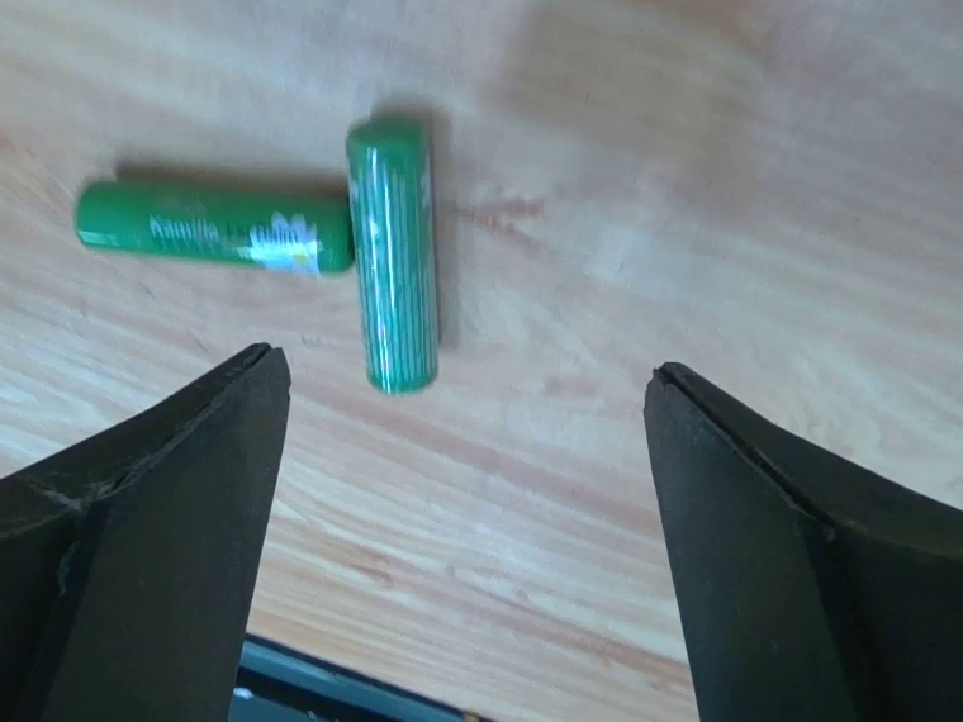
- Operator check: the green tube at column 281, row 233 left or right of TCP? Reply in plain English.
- To grasp the green tube at column 281, row 233, the jaws have to slide left.
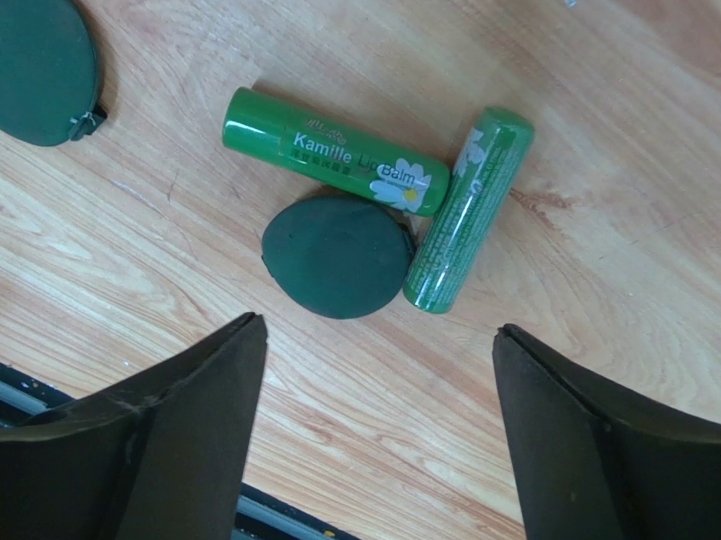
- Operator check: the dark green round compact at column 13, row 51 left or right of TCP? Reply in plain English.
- To grasp the dark green round compact at column 13, row 51, the jaws have to slide left.
